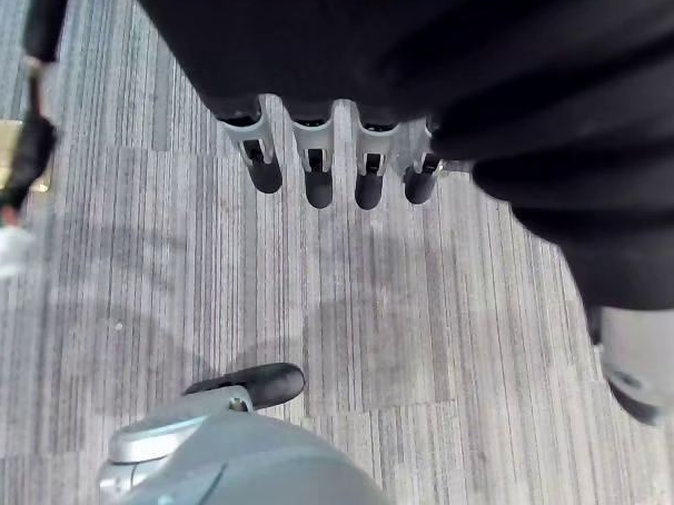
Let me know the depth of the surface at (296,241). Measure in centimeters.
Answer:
63.7 centimeters
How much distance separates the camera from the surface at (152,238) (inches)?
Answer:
23.2 inches
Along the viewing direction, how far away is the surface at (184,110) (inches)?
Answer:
25.7 inches
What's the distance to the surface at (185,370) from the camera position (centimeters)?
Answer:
55.7 centimeters
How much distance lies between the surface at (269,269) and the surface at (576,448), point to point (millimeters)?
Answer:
713 millimeters
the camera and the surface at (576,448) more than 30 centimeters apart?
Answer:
Yes
